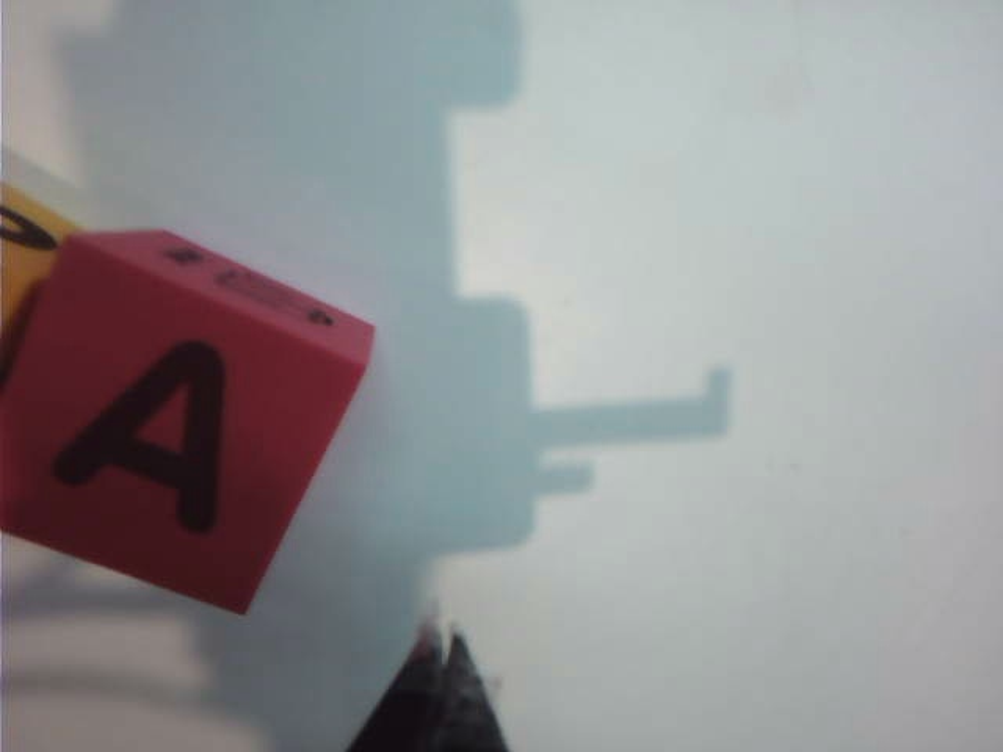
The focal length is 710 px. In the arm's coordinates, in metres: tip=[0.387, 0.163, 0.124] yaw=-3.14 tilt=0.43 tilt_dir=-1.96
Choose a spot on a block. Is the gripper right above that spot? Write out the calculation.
Block: at (179, 392)
Spot straight below the gripper: (421, 467)
Gap right in the picture ≈ -0.041 m
Gap up in the picture ≈ 0.030 m
Picture right, in the arm's axes = (cos(yaw), sin(yaw)) = (cos(-3.14), sin(-3.14)) = (-1.000, -0.002)
Picture up, in the arm's axes = (-sin(yaw), cos(yaw)) = (0.002, -1.000)
Move = gap right · picture right + gap up · picture up = -0.041 · (-1.000, -0.002) + 0.030 · (0.002, -1.000) = (0.041, -0.030) m
Target = tip + move = (0.387, 0.163) + (0.041, -0.030) = (0.428, 0.133) m
Length of the move = √(0.041² + (-0.030)²) = 0.051 m
Lined up (within 0.02 m)? 0.051 ≥ 0.02, so no
